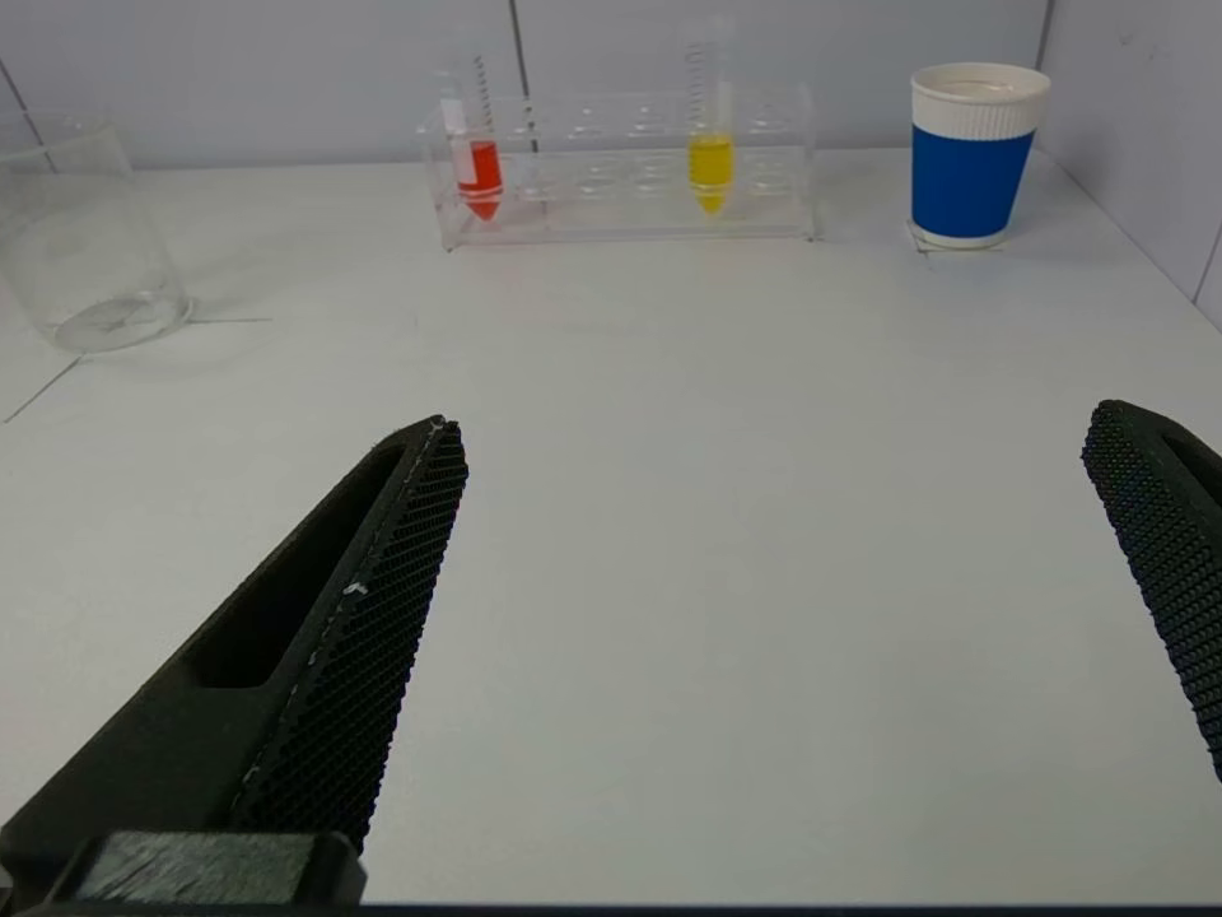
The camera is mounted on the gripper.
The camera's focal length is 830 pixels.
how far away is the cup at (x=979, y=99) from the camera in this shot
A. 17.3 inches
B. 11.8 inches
A
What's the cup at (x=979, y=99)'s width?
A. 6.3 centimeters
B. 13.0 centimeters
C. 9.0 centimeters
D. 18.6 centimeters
A
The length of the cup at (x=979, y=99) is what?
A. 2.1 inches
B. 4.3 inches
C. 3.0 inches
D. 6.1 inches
B
